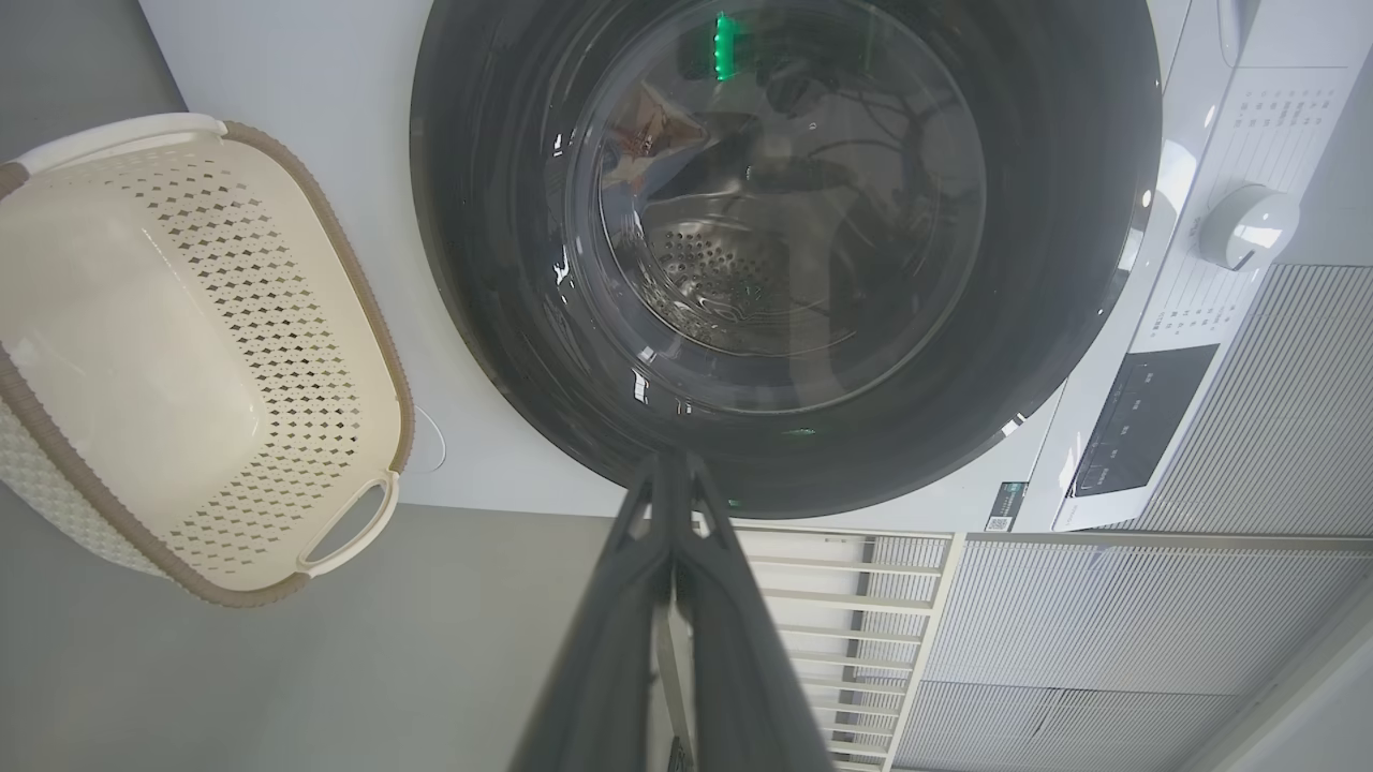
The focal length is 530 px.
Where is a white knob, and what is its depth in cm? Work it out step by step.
Pixel: (1243, 224)
Edge pixels: (1228, 269), (1268, 189)
Apparent size = sqrt((1268 - 1228)**2 + (269 - 189)**2) = 89 px
Physical size ~ 4.7 cm
Depth = focal length * physical size / apparent size = 530 * 4.7 / 89 = 28.0 cm
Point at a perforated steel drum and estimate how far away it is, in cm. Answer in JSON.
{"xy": [709, 278], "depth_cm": 39.7}
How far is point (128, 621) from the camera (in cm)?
33.4
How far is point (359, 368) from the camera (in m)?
0.426
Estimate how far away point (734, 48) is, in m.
0.311
